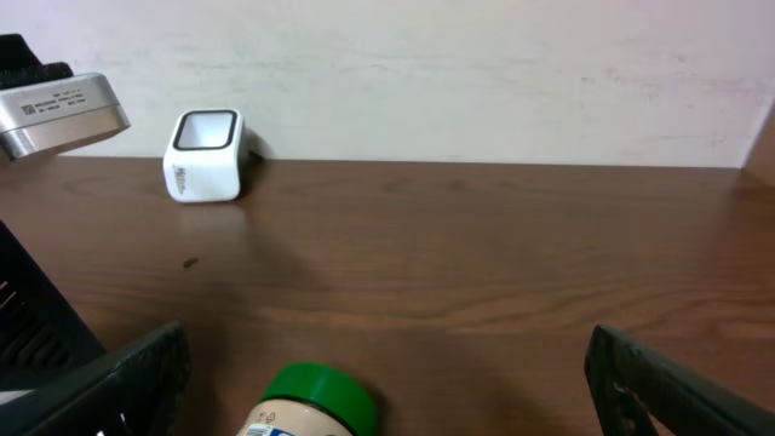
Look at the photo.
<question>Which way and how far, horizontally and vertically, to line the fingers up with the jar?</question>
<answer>left: 34 mm, down: 95 mm</answer>
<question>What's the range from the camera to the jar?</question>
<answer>195 mm</answer>
